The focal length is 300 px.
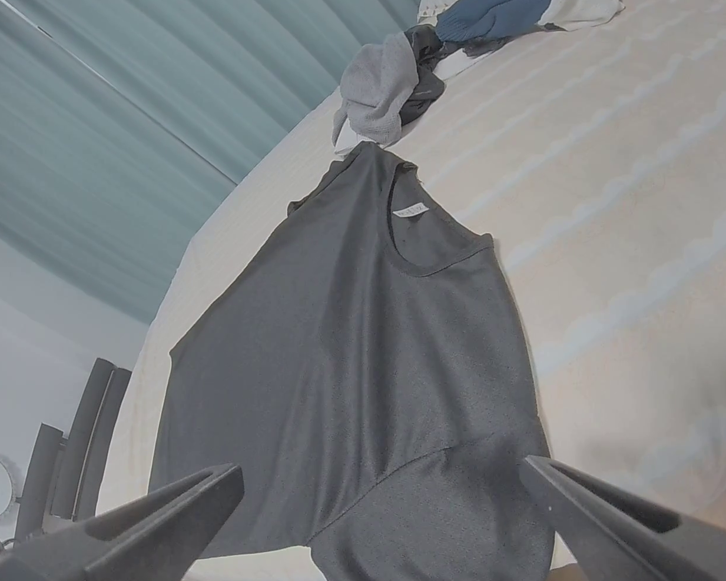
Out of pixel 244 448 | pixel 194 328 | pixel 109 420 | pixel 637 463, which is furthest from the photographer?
pixel 109 420

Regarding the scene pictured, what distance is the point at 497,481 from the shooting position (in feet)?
0.426

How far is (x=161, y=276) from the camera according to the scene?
2047mm

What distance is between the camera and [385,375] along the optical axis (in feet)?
0.715

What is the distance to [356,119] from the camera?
0.431 m

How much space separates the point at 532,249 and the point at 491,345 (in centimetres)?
7.7

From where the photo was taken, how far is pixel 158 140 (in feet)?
4.650

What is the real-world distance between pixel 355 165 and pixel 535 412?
40.1 cm

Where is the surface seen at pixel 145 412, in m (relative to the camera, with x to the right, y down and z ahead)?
(-0.524, 0.281, 0.604)

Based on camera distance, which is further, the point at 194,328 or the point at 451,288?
the point at 194,328

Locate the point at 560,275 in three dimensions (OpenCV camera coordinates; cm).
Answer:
(12.5, -1.1, 17.2)

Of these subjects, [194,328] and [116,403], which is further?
[116,403]

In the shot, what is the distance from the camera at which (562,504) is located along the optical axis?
0.059 metres

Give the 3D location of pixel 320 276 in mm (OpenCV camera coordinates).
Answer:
(-49, -16, 350)

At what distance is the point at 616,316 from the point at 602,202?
0.292ft

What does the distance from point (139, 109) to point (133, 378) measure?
138.1cm

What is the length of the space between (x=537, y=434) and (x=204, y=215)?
203.2cm

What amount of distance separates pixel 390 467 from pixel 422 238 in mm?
193

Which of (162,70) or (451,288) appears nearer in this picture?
(451,288)

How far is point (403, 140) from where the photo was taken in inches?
16.67

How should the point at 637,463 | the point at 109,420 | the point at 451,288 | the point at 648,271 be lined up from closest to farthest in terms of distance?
1. the point at 637,463
2. the point at 648,271
3. the point at 451,288
4. the point at 109,420

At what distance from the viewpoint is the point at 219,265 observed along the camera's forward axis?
0.747 m

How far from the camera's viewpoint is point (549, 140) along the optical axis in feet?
0.779
